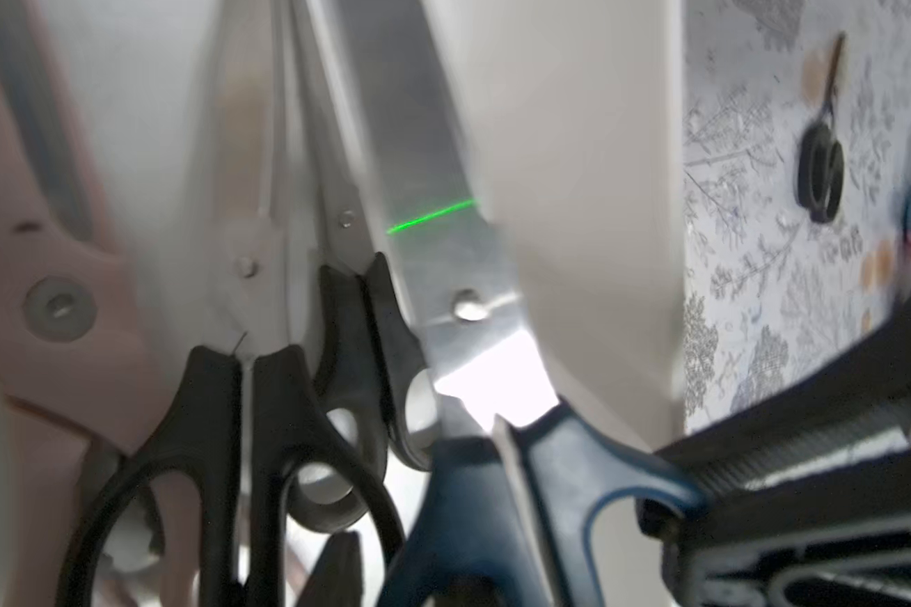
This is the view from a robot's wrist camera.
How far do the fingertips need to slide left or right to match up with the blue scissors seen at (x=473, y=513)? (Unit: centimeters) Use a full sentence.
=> In the left-right direction, the blue scissors seen at (x=473, y=513) is displaced from the claw by 1.2 cm right.
